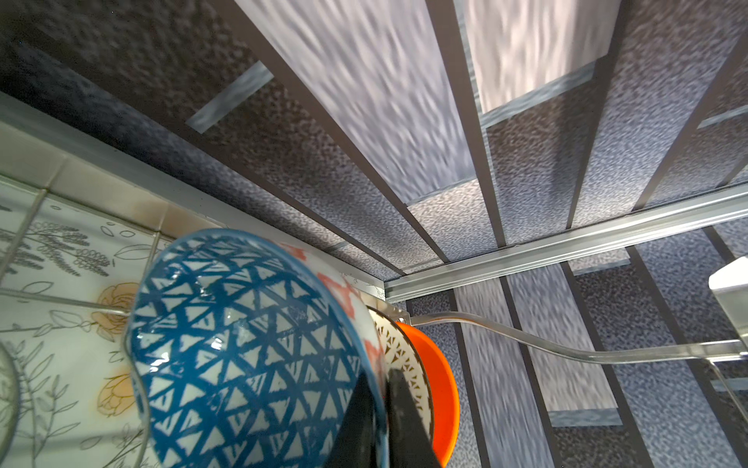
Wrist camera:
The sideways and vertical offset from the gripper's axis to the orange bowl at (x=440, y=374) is 48 millimeters to the right and 95 millimeters down.
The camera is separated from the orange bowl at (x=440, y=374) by 205 millimeters.
